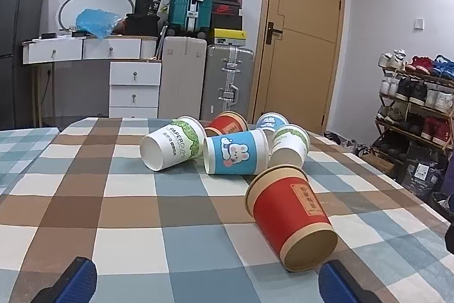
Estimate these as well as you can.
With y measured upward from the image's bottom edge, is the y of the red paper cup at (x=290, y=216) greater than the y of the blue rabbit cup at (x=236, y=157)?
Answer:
No
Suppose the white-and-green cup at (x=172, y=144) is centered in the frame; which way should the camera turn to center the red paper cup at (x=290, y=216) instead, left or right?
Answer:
Right
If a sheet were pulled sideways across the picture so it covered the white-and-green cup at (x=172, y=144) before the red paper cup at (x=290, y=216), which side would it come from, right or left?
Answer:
Left
